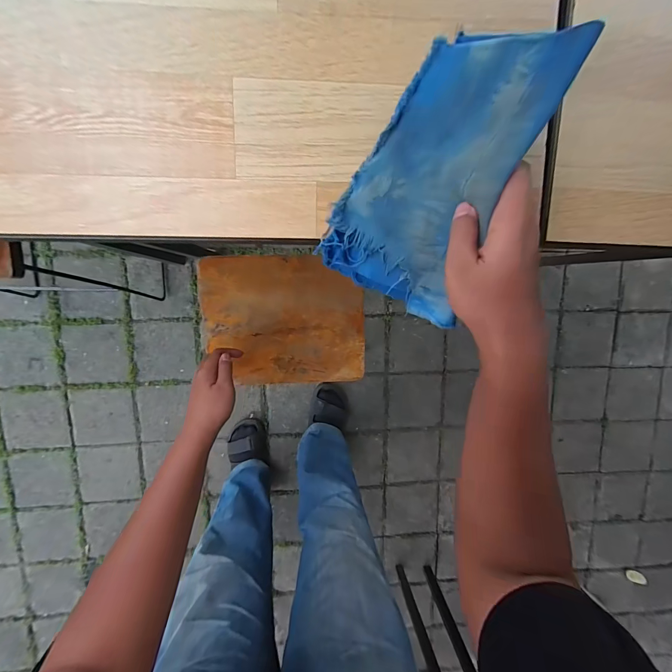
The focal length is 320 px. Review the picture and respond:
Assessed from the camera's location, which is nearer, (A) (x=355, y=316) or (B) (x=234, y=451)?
(A) (x=355, y=316)

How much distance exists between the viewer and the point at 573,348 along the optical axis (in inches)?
47.70

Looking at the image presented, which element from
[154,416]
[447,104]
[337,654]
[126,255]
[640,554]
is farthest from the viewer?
[640,554]

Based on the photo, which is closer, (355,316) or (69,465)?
(355,316)

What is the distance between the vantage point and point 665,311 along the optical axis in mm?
1200

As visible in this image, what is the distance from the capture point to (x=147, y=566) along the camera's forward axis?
13.95 inches

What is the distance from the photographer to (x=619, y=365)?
1222 millimetres

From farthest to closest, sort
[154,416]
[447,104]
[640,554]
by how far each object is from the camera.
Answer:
[640,554] → [154,416] → [447,104]

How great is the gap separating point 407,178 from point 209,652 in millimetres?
724

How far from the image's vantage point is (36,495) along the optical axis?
112.1 centimetres

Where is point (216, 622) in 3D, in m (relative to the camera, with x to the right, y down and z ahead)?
(-0.201, 0.484, 0.544)

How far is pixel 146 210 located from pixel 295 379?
0.390m

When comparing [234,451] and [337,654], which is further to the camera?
[234,451]

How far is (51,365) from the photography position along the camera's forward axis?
1057 millimetres

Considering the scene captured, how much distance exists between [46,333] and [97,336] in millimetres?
146

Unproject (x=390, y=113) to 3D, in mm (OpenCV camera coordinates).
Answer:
(53, -219, 317)

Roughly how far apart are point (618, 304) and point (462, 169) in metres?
1.305

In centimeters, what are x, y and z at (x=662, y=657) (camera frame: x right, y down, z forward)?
(148.5, 146.2, 146.7)

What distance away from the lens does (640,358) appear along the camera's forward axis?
47.87 inches

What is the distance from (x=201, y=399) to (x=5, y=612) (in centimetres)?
158.4

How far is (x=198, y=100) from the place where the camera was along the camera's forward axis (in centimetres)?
30.9

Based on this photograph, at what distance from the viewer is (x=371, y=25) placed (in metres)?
0.309

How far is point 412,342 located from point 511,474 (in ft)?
2.811
